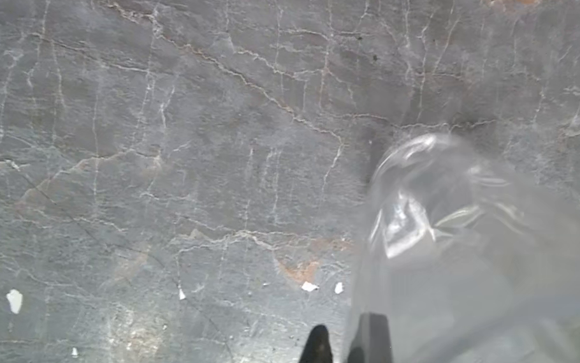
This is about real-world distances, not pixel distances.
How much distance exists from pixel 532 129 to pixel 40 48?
22.4 cm

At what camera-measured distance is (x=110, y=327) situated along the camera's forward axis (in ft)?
0.73

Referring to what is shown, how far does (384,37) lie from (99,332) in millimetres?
181

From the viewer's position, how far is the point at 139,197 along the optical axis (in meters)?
0.21

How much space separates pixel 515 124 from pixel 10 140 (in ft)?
0.74

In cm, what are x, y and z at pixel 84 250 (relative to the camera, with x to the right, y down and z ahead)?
(-8.9, 2.6, 21.4)

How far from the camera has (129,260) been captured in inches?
8.44

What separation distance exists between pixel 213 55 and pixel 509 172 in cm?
14.9

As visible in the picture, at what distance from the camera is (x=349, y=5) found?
7.14 inches

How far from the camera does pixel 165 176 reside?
0.20 meters

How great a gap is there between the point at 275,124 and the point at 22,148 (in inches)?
4.23

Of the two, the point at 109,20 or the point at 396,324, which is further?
the point at 396,324

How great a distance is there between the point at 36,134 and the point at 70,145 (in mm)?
14

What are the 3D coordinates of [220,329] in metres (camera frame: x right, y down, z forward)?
(-0.030, 0.063, 0.222)

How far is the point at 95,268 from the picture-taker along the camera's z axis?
0.708 feet

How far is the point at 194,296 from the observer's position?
218 mm

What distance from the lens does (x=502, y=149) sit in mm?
196

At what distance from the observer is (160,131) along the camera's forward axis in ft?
0.65

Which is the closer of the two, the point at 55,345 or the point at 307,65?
the point at 307,65

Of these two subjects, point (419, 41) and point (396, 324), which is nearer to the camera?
point (419, 41)

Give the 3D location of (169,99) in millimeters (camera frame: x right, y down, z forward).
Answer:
(-52, -35, 195)
